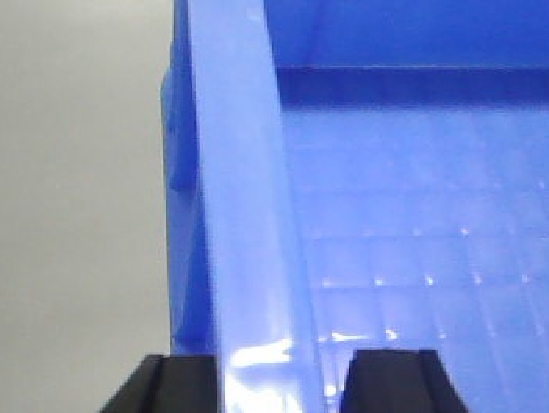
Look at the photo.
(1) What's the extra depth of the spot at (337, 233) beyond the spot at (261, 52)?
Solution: 186 millimeters
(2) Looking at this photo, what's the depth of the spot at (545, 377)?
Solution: 297 millimeters
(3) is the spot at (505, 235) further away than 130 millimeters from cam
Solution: yes
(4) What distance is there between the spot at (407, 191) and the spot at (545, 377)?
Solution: 90 millimeters
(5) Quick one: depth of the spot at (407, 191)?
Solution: 328 millimeters
